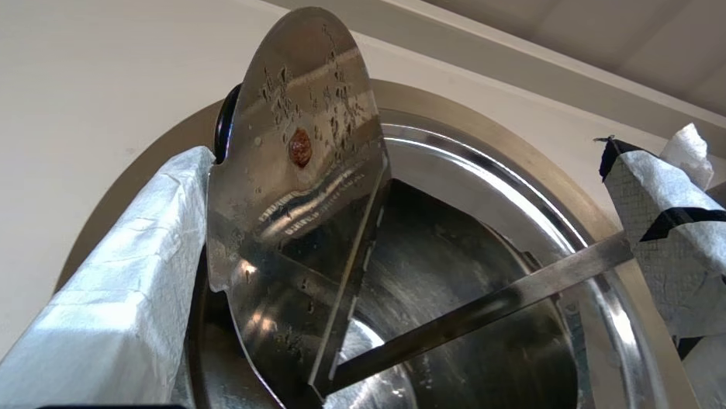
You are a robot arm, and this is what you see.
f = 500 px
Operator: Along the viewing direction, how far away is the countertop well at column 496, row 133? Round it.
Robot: It's about 0.29 m away.
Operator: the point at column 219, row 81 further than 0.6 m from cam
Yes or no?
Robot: no
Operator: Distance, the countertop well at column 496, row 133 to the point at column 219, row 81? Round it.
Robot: It's about 0.16 m.
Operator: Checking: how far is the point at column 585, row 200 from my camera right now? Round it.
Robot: Its depth is about 0.29 m.
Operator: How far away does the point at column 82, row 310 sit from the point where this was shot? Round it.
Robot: 0.08 m, roughly.
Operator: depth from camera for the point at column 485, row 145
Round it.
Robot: Depth: 0.28 m.
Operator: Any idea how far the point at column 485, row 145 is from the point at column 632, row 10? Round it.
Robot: Roughly 0.14 m in a straight line.
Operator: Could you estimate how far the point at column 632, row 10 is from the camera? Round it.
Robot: It's 0.31 m away.
